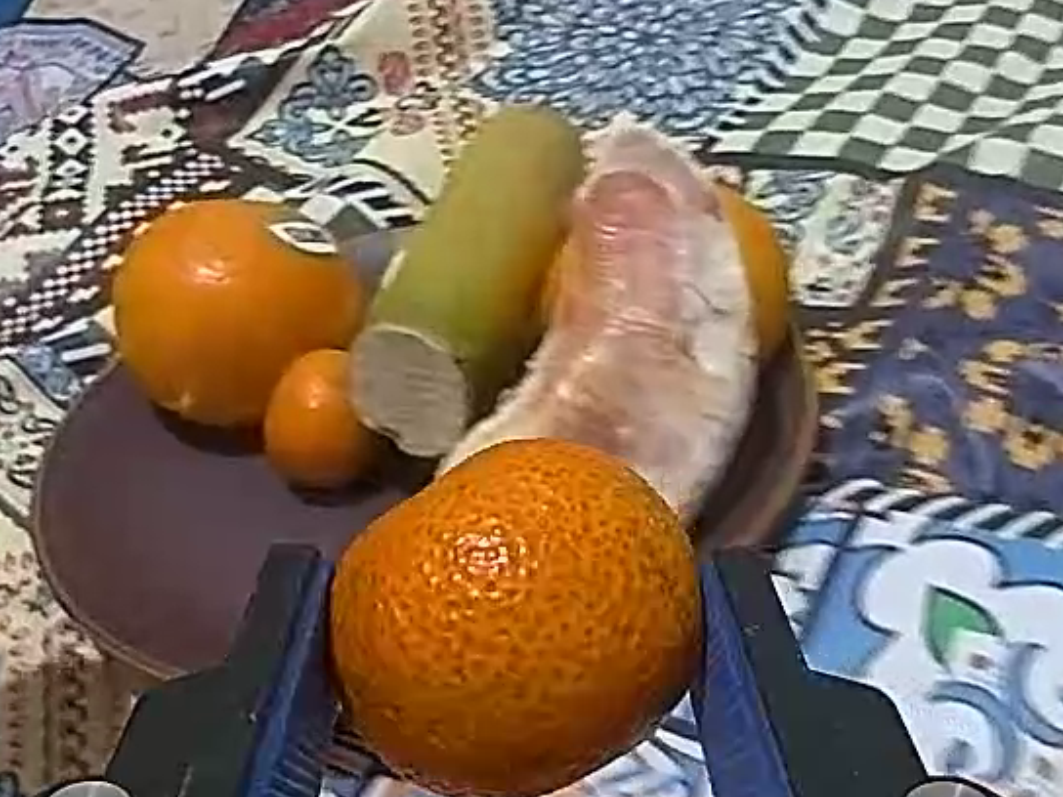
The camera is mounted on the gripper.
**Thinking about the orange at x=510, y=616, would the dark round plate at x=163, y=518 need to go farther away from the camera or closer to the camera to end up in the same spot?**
Closer.

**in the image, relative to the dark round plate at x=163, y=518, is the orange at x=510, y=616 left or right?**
Right.

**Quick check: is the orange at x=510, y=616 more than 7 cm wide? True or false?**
False.

